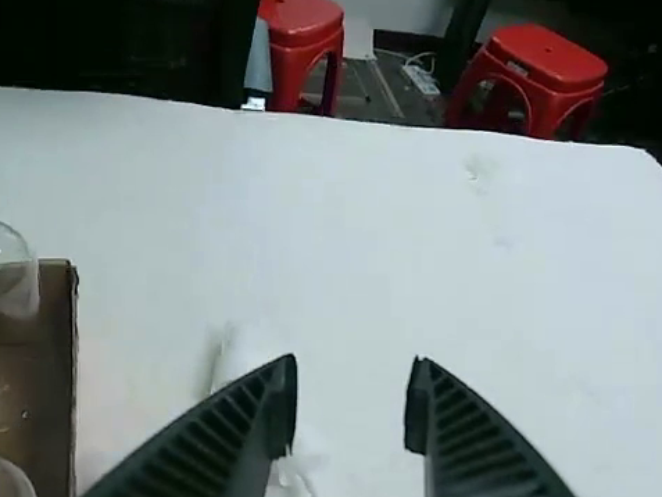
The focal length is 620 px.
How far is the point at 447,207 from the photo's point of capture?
1.505 feet

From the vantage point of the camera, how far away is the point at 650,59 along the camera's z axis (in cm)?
212.4

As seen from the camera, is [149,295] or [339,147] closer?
[149,295]

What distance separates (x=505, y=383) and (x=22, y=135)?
343 mm

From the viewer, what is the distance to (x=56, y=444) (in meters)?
0.272

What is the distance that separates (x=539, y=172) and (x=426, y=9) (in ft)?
6.689

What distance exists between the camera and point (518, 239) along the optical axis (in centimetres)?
45.1

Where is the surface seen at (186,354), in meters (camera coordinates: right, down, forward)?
(-0.075, 0.055, 0.322)

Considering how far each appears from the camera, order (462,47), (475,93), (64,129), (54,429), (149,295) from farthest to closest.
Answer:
1. (462,47)
2. (475,93)
3. (64,129)
4. (149,295)
5. (54,429)

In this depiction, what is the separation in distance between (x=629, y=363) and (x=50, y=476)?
0.329 metres

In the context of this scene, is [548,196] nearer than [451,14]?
Yes

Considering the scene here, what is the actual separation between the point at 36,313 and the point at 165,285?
96mm

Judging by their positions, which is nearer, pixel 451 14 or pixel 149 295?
pixel 149 295

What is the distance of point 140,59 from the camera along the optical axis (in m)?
0.601

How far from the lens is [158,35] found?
0.586 metres

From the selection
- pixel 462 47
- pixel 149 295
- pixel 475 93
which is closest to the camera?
pixel 149 295

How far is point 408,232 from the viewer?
1.412 ft

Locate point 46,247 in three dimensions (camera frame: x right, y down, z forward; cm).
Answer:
(-15.9, 0.0, 35.3)

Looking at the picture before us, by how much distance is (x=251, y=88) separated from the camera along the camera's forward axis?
28.78 inches

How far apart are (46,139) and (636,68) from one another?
7.168ft

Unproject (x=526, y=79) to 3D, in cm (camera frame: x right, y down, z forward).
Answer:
(49.0, -42.2, 158.6)

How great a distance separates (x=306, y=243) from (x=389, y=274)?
0.057 metres

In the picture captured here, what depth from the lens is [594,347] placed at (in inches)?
15.34
